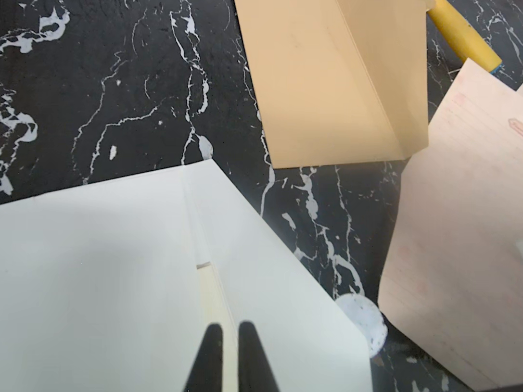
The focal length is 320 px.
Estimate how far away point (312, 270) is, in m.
0.187
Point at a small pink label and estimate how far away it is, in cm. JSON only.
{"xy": [520, 127], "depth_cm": 25.1}
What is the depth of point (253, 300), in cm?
16.3
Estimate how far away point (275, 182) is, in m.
0.205
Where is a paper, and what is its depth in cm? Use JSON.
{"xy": [331, 23], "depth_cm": 28.8}
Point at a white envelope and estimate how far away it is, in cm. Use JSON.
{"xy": [84, 316], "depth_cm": 14.3}
